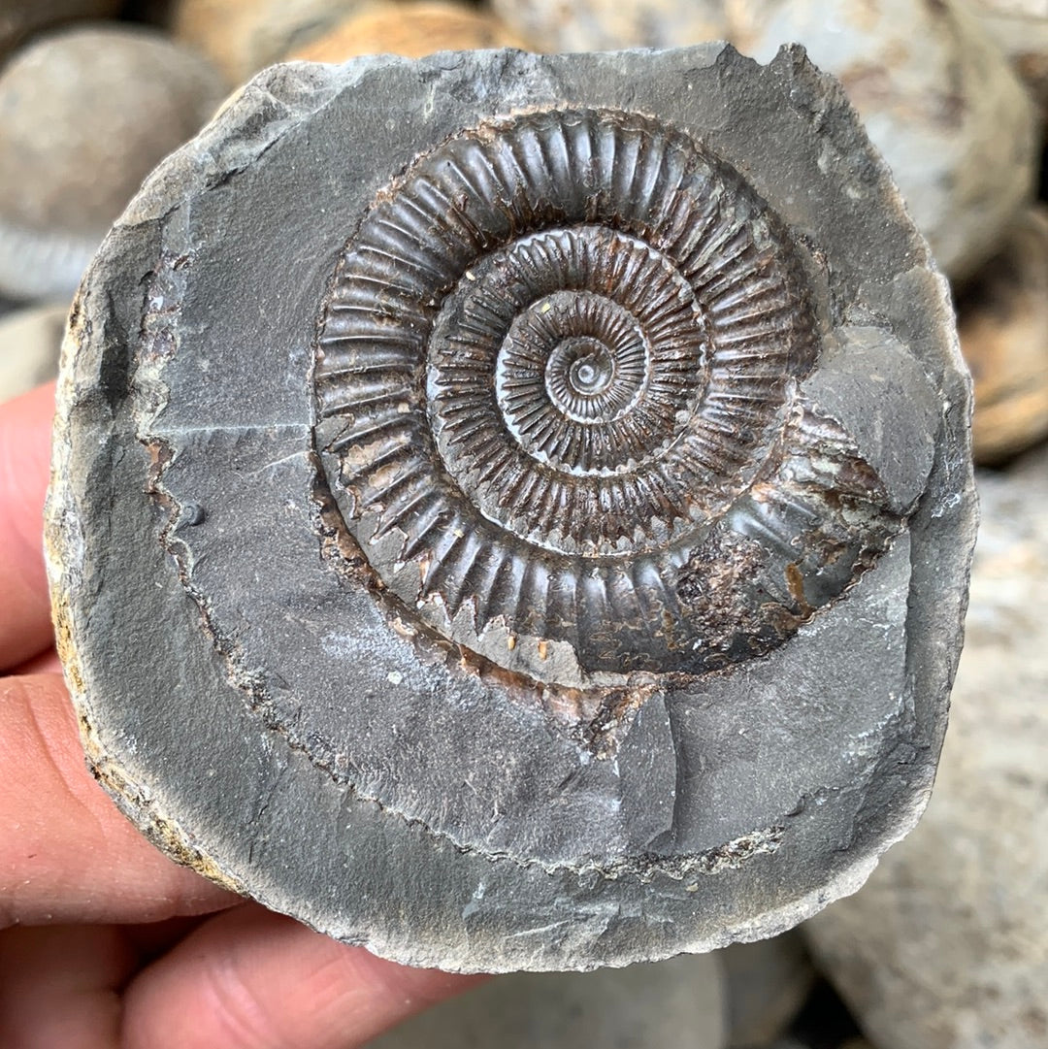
**Determine whether the rounded beach stone at pixel x=520, y=505 is narrower than 3.2 cm.**
no

**What's the depth to the rounded beach stone at pixel x=520, y=505? Answer in cm. Tell me briefly.**
I'd estimate 12.5 cm.

